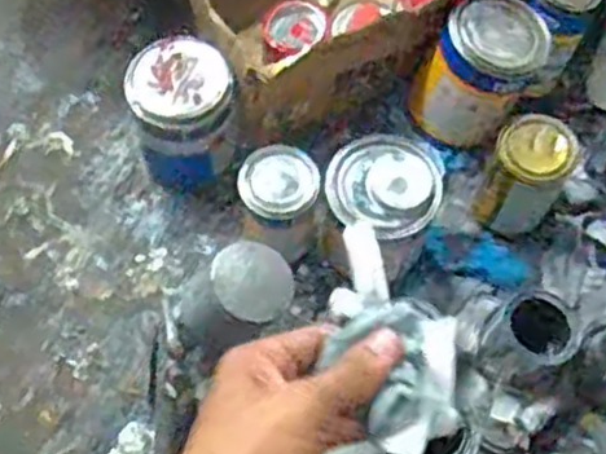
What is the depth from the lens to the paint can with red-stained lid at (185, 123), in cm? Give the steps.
Edges: (180, 35), (180, 192)
Real size parallel to the image plane ≈ 16.2 cm
Size in pixels = 192 − 35 = 157 px
Focal length ≈ 880 px
Distance from the camera = focal length × real size / size in pixels = 880 × 16.2 / 157 = 90.8 cm
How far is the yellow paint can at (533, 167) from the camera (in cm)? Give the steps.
Edges: (554, 117), (495, 234)
Real size parallel to the image plane ≈ 13.0 cm
Size in pixels = √((554 − 495)² + (234 − 117)²) = 131 px
Distance from the camera = focal length × real size / size in pixels = 880 × 13.0 / 131 = 87.3 cm
